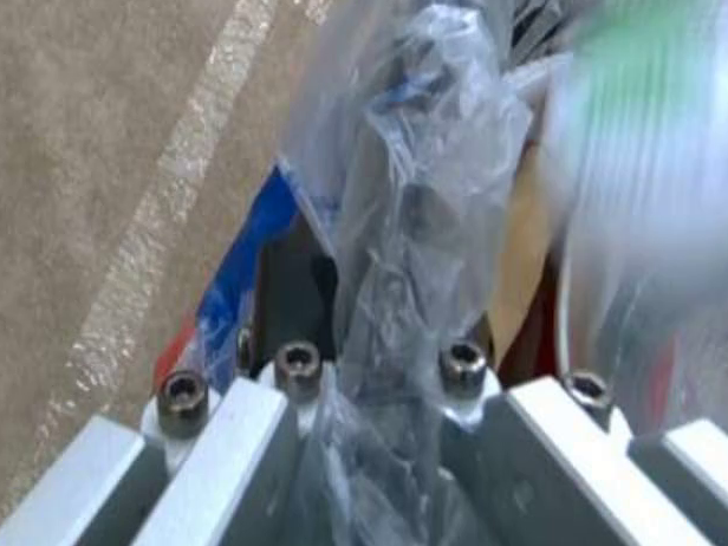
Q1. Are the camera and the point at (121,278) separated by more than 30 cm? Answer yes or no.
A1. Yes.

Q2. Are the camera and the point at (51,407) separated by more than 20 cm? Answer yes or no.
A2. Yes.

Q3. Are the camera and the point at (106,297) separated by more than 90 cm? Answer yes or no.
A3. No.

